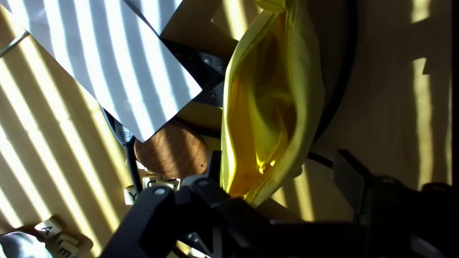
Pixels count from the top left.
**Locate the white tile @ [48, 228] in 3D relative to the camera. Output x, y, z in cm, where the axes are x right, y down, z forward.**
[-18.8, 10.0, 27.1]

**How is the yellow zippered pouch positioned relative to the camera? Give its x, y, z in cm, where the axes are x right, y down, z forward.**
[2.9, -2.4, 18.0]

